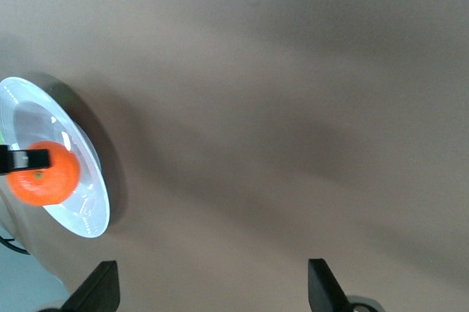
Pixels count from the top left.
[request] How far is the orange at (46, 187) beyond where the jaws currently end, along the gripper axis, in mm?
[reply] Around 195 mm.
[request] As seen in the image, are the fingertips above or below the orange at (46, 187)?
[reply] Below.
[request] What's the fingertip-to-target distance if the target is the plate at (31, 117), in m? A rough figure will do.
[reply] Around 0.36 m.
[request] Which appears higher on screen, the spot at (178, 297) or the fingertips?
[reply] The fingertips.
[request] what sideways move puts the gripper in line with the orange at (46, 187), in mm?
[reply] 199 mm to the left.
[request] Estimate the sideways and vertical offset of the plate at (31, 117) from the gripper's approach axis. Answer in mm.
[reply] 247 mm to the left, 69 mm up.
